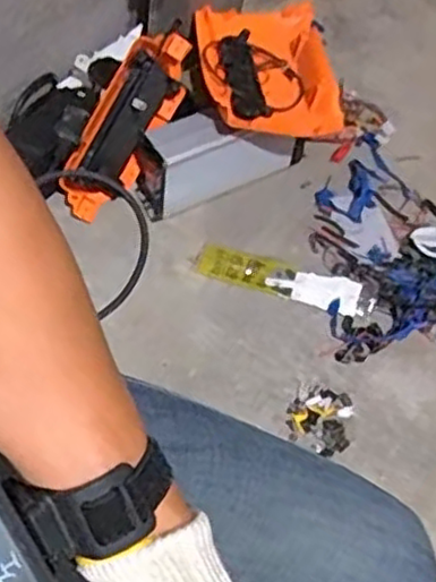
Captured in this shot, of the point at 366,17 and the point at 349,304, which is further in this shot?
the point at 366,17

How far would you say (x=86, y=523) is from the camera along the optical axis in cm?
33.7

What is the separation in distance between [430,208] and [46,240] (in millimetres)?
928

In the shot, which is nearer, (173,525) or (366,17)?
(173,525)

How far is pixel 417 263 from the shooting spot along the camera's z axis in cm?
107.6

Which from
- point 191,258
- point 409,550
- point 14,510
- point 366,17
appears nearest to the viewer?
point 14,510

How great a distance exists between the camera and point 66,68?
41.86 inches

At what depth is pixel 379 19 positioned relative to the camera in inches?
58.88

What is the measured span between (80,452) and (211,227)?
0.760 m

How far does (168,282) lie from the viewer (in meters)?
1.007

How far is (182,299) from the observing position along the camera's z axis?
3.259 ft

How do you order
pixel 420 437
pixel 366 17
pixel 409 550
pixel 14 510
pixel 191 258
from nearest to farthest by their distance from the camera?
pixel 14 510 < pixel 409 550 < pixel 420 437 < pixel 191 258 < pixel 366 17

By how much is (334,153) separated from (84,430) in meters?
0.936

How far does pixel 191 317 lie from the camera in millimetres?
981

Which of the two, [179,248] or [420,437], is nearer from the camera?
[420,437]

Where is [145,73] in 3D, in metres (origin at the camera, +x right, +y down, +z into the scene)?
(-0.100, -0.297, 1.032)

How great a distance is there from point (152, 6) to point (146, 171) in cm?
26.9

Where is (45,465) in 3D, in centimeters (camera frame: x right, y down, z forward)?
(-7.8, 7.9, 33.9)

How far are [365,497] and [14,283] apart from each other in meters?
0.255

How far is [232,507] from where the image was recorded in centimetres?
41.2

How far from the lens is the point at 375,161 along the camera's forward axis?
3.985 feet

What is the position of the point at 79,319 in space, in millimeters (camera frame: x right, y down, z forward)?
(-64, 13, 344)

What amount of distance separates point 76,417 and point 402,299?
772 millimetres
